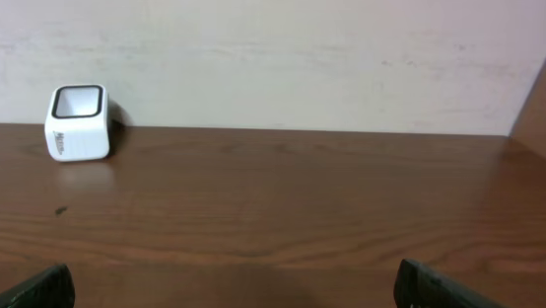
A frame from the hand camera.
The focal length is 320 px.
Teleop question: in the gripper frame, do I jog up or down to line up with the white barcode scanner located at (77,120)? down
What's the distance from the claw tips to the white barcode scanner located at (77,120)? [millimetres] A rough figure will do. 448 mm
